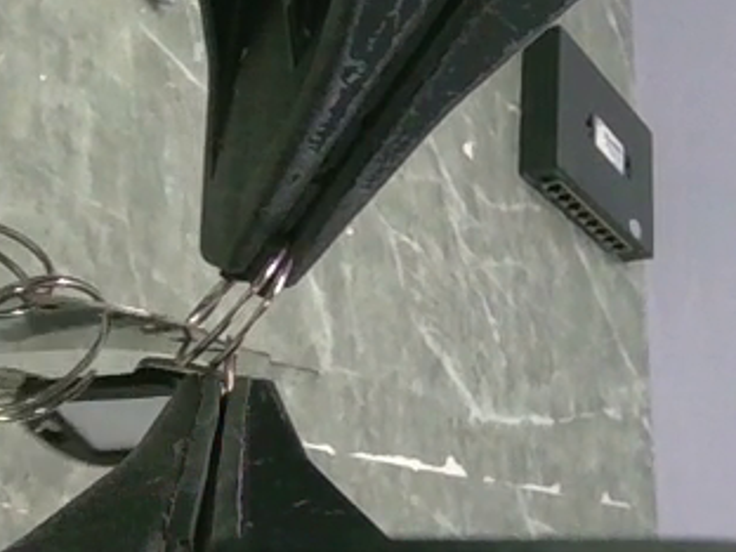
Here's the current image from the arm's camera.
The spot at pixel (432, 241) to the spot at pixel (189, 206), how far?
A) 17.9 centimetres
B) 49.6 centimetres
C) 25.1 centimetres
D) 35.3 centimetres
A
Work out whether the spot at pixel (383, 465) or the spot at pixel (536, 253) is the more distant one.
A) the spot at pixel (536, 253)
B) the spot at pixel (383, 465)
A
Which would the camera see as farther away: the spot at pixel (432, 241) or the spot at pixel (201, 425)?
A) the spot at pixel (201, 425)
B) the spot at pixel (432, 241)
B
Identify the one closer to the camera: the spot at pixel (194, 128) or the spot at pixel (430, 88).
A) the spot at pixel (194, 128)
B) the spot at pixel (430, 88)
B
what is distance between the spot at pixel (383, 465) and the spot at pixel (536, 253)
A) 21.7 centimetres
B) 46.1 centimetres
A
Give me the range from the camera to the spot at pixel (189, 206).
A) 38.3 centimetres
B) 22.3 centimetres
A
